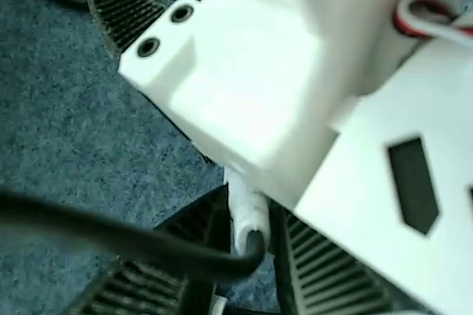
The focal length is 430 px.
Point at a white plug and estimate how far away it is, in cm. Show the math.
Position in the image: (245, 215)
Edge pixels: (229, 211), (268, 206)
Size in the image = sqrt((268 - 229)**2 + (211 - 206)**2) = 39 px
Real size ~ 1.1 cm
Distance = focal length * real size / size in the image = 430 * 1.1 / 39 = 12.1 cm
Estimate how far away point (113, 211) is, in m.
0.257
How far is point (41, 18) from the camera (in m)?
0.298
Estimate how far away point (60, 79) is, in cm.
28.5
